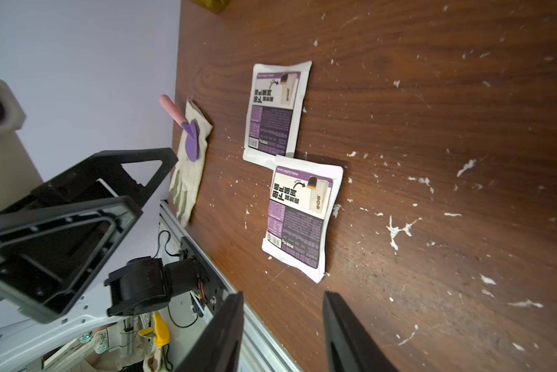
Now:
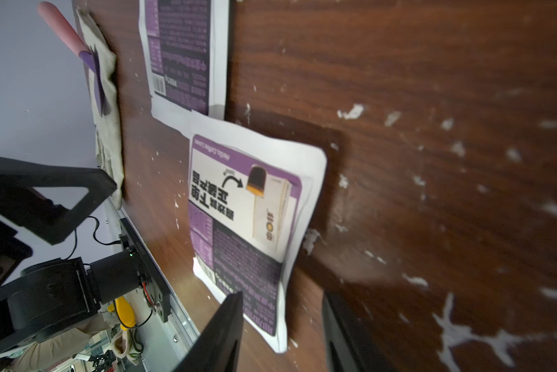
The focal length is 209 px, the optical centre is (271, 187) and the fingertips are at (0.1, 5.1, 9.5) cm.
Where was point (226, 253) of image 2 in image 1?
[292, 223]
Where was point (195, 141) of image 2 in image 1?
[277, 168]
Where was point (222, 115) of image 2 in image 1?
[292, 157]
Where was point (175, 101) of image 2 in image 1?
[264, 151]
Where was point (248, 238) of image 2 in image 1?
[306, 211]
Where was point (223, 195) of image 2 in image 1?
[293, 192]
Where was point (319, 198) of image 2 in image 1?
[340, 188]
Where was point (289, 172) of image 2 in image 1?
[328, 177]
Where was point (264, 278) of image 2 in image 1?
[313, 230]
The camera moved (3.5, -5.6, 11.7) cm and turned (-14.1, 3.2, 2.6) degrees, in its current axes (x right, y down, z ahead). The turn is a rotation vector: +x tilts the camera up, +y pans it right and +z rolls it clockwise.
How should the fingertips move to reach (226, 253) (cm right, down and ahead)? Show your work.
In image 1: (292, 223)
Lens distortion: small
Without the rotation = (292, 223) rotated by (14.1, -3.2, -2.6) degrees = (280, 170)
Parallax in y = 170 − 253 = -83 px
Pixels from centre = 170 − 187 = -17 px
Depth = (focal length × move down − pixels from centre × move ahead) ÷ parallax = (209 × (-5.6) − (-17) × 11.7) ÷ (-83) = (-1170.4 − (-198.9)) ÷ (-83) = -971.5 ÷ (-83) = 11.7 cm
Right of the camera ≈ -2.5 cm
Down from the camera ≈ 3.4 cm
Offset = (right, down, depth) − fingertips = (-2.5, 3.4, 11.7) − (0.1, 5.1, 9.5) = (-2.6, -1.7, 2.2) cm
Would the fingertips close on that exact spot? no
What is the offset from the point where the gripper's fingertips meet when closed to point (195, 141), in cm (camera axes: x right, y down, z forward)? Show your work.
In image 1: (277, 168)
Lens distortion: small
Without the rotation = (277, 168) rotated by (14.1, -3.2, -2.6) degrees = (263, 114)
Parallax in x = 263 − 195 = 68 px
Pixels from centre = 263 − 271 = -8 px
Depth = (focal length × move right − pixels from centre × move ahead) ÷ parallax = (209 × 3.5 − (-8) × 11.7) ÷ 68 = (731.5 − (-93.6)) ÷ 68 = 825.1 ÷ 68 = 12.1 cm
Right of the camera ≈ -4.4 cm
Down from the camera ≈ -2.5 cm
Offset = (right, down, depth) − fingertips = (-4.4, -2.5, 12.1) − (0.1, 5.1, 9.5) = (-4.5, -7.6, 2.6) cm
Would the fingertips close on that exact spot? no
